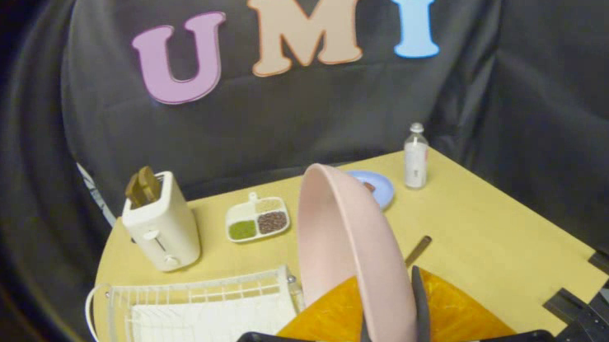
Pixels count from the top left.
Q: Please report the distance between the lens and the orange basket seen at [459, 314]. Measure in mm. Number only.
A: 77
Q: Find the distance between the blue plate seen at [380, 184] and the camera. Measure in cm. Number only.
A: 73.5
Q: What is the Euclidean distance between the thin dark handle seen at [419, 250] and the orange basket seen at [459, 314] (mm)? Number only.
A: 459
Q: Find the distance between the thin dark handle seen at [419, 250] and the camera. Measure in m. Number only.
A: 0.485
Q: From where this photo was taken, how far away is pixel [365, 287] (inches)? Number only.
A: 3.4
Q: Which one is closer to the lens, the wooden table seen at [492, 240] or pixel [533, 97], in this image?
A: wooden table seen at [492, 240]
